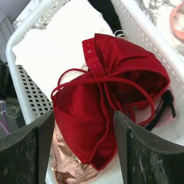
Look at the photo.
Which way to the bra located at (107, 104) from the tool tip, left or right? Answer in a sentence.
To grasp the bra located at (107, 104), the jaws have to slide right.
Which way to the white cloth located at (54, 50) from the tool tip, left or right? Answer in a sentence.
To grasp the white cloth located at (54, 50), the jaws have to slide left.
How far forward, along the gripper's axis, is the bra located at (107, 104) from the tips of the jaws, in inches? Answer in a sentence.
Only counting the approach direction, the bra located at (107, 104) is forward of the fingertip plane by 1.7 in.
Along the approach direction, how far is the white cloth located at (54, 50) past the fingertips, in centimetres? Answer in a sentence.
In the gripper's forward direction, the gap from the tips to the white cloth located at (54, 50) measures 18.1 cm.
